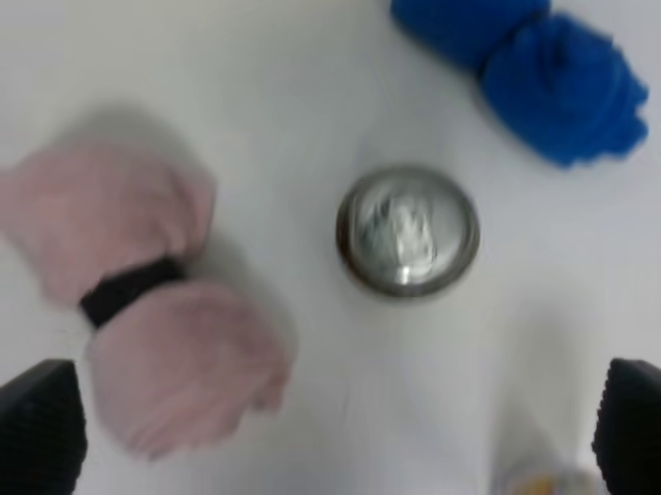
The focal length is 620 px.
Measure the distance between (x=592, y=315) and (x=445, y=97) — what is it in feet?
0.499

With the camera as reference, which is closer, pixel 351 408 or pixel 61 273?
pixel 61 273

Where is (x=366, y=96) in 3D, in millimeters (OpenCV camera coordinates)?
(23, -94, 376)

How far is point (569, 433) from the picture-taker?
349mm

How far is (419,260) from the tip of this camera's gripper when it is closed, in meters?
0.142

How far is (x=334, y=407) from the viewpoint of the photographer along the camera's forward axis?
1.156 feet

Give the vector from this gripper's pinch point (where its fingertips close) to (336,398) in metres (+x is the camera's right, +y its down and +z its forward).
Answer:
(0.000, 0.053, 0.234)

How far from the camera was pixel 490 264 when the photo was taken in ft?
1.187

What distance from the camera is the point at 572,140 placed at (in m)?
0.342

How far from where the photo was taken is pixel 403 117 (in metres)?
0.374

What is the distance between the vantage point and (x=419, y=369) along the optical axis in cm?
35.4

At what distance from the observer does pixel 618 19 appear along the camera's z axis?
376 mm

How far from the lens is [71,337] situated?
36.2 centimetres

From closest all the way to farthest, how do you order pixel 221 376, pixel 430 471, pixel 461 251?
pixel 461 251 < pixel 221 376 < pixel 430 471

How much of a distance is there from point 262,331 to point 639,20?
11.38 inches

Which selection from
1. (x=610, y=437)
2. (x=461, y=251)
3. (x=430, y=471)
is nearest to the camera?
(x=610, y=437)

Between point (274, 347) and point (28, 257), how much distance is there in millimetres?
133

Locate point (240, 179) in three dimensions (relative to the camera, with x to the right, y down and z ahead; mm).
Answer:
(-53, -43, 375)

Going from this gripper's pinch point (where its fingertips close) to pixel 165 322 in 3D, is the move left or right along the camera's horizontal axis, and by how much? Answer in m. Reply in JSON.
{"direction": "left", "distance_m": 0.081}

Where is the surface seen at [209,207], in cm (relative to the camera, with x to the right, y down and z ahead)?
(-7.0, -2.6, 36.8)

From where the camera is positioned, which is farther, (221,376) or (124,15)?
(124,15)

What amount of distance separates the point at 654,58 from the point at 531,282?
0.503 feet

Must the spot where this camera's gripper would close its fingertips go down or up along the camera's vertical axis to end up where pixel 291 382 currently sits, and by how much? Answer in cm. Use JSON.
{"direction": "down", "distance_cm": 4.4}

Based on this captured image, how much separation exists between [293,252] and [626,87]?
0.201 m

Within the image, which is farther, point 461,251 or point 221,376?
point 221,376

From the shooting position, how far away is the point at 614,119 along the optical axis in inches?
13.20

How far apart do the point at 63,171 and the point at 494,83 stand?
23.5 centimetres
